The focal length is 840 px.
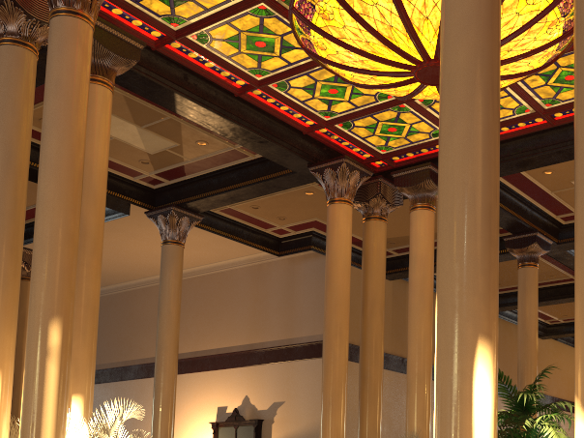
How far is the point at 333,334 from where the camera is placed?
11.2m

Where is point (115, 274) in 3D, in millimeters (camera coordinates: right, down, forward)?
(-3918, 1284, 19746)

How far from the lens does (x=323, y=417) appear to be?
35.9ft

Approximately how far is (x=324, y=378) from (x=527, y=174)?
4475mm

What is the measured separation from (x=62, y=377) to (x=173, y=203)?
23.5ft

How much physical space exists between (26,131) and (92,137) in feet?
2.34

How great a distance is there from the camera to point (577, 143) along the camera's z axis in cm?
433

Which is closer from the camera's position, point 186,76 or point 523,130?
point 186,76

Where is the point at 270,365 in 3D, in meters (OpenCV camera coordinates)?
(-0.43, 2.89, 16.76)

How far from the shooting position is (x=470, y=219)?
15.1 feet

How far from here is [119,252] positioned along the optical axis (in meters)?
18.1

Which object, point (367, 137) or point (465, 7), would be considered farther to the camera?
point (367, 137)

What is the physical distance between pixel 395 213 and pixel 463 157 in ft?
32.8

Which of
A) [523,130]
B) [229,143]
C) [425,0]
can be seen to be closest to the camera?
[425,0]

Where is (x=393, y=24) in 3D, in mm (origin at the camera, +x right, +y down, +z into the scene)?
(942, -1784, 8409)

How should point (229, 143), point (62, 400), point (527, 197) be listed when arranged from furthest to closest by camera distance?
point (527, 197) > point (229, 143) > point (62, 400)

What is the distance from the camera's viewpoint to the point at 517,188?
13312 millimetres

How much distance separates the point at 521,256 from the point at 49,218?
362 inches

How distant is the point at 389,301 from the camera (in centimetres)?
1754

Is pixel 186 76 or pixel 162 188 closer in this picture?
pixel 186 76

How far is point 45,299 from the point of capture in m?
7.15

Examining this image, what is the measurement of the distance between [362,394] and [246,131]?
384 centimetres

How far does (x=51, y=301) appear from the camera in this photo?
7151 millimetres
